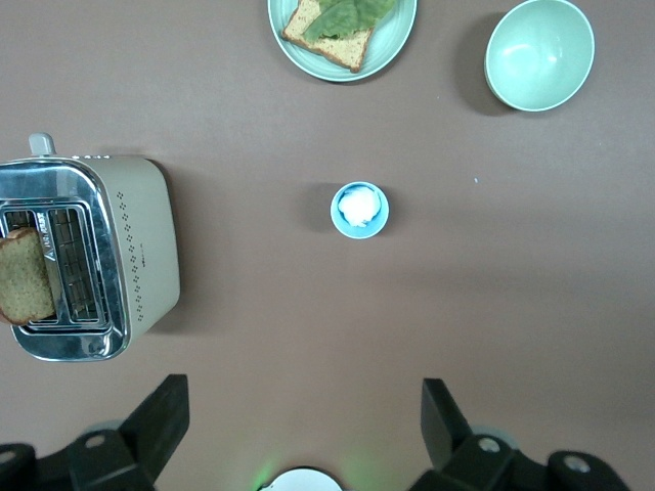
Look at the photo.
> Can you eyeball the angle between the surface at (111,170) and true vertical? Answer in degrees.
1
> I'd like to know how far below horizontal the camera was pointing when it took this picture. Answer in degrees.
77
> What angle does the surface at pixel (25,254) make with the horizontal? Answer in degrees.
68
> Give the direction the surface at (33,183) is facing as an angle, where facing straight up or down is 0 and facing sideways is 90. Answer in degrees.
2
